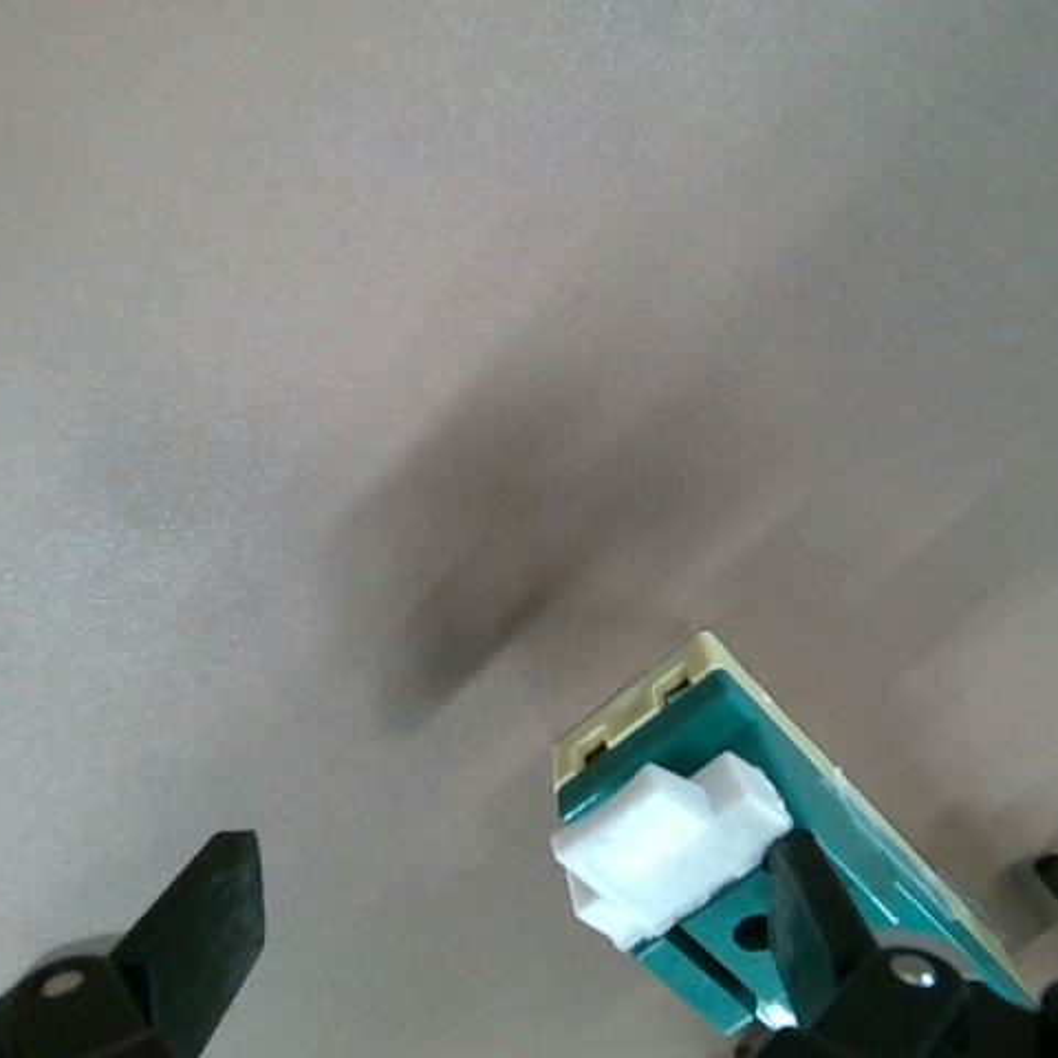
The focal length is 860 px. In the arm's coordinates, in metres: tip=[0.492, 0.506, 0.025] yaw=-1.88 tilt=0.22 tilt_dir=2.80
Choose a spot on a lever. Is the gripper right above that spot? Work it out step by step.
Lever: at (673, 847)
Going straight down, the gripper lands at: (520, 762)
Gap right in the image ≈ 0.029 m
Gap up in the image ≈ 0.012 m (measured in the arm's xy plane; from this camera angle, the point appears below the landing spot)
Image right, in the arm's axes = (cos(yaw), sin(yaw)) = (cos(-1.88), sin(-1.88)) = (-0.304, -0.953)
Image up, in the arm's axes = (-sin(yaw), cos(yaw)) = (0.953, -0.304)
Move = gap right × image right + gap up × image up = 0.029 × (-0.304, -0.953) + 0.012 × (0.953, -0.304) = (0.003, -0.031) m
Goal = tip + move = (0.492, 0.506) + (0.003, -0.031) = (0.495, 0.475) m
Distance to move = √(0.003² + (-0.031)²) = 0.031 m
Lined up (within 0.02 m)? 0.031 ≥ 0.02, so no
